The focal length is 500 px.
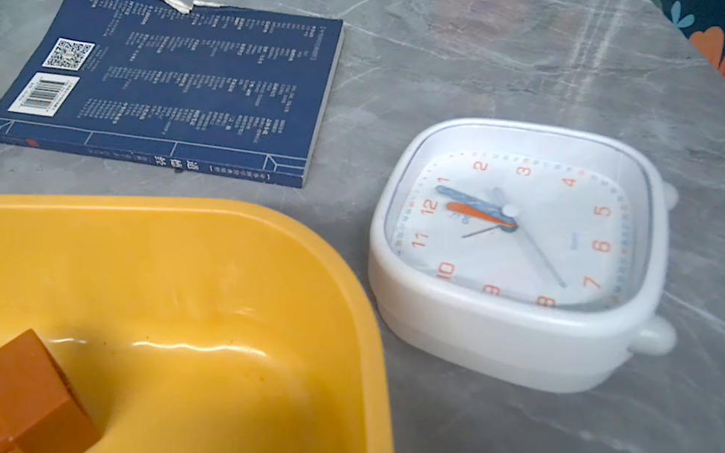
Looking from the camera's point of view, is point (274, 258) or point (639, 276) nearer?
point (274, 258)

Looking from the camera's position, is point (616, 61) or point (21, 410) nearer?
point (21, 410)

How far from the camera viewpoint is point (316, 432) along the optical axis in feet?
0.549

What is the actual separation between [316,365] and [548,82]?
23.0 centimetres

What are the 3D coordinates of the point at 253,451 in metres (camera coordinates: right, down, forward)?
(-0.037, 0.071, 0.163)

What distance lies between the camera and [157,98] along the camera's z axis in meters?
0.269

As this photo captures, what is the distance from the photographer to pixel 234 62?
295mm

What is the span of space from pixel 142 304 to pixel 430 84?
21.2 cm

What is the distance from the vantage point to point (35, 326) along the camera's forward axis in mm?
173

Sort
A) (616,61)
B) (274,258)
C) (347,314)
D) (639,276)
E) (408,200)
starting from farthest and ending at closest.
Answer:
(616,61) > (408,200) > (639,276) > (274,258) > (347,314)

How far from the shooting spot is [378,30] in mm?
349

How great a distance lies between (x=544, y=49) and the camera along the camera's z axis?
34.6cm

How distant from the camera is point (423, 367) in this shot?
0.193 metres

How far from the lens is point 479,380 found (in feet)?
0.631

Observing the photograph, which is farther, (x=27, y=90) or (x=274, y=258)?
(x=27, y=90)

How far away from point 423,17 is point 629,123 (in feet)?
0.460

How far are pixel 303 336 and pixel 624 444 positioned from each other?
10.9 cm

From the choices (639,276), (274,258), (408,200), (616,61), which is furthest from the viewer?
(616,61)

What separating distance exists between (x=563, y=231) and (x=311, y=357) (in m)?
0.094

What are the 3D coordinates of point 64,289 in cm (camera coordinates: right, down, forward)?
(-10.8, 2.1, 16.3)

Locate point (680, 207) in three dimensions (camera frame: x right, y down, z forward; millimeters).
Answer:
(138, -8, 265)

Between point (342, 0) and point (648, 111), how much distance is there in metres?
0.201

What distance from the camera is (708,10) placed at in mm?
400
